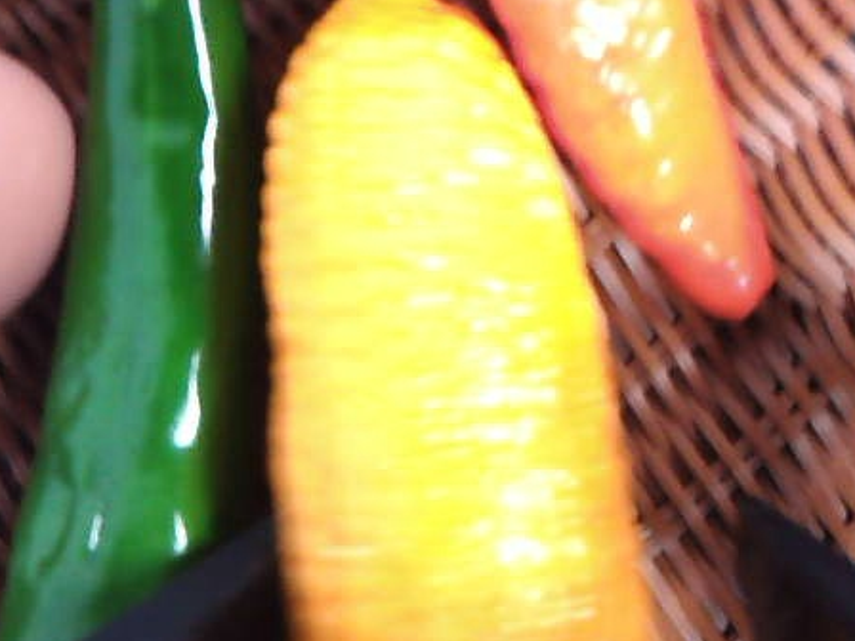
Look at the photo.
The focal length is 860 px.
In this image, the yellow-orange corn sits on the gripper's left.
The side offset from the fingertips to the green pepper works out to 2 inches left.
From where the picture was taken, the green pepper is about 5 inches away.
